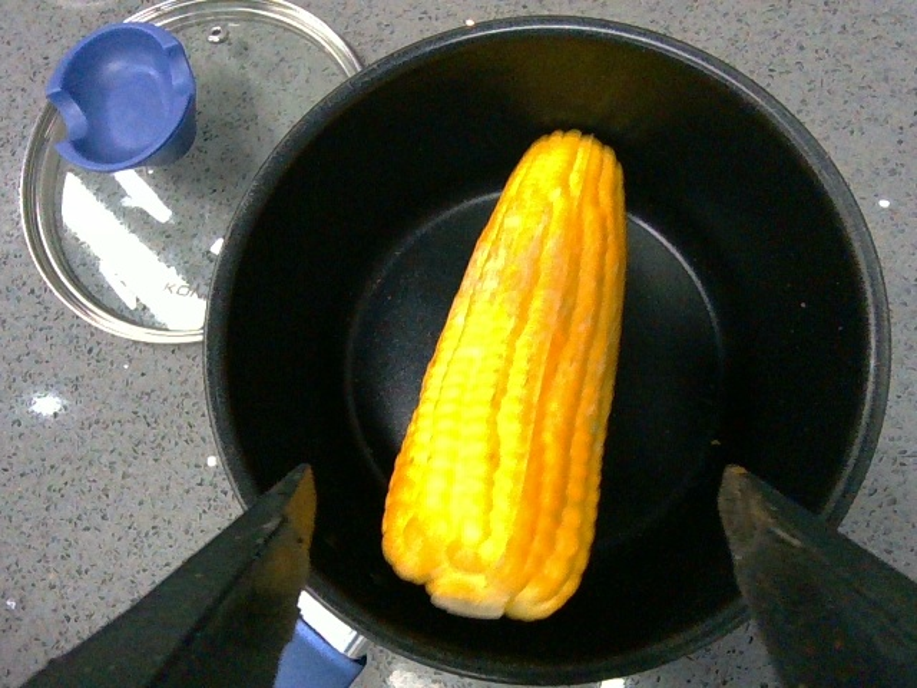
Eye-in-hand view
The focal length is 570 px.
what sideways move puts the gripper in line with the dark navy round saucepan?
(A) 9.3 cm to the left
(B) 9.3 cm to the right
B
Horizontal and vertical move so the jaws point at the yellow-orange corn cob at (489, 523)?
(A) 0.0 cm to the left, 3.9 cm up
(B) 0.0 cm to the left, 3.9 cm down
B
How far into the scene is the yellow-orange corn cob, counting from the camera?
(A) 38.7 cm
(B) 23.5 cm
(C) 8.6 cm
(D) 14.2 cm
D
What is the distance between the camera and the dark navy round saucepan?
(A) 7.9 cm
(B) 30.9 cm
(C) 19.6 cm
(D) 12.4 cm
C
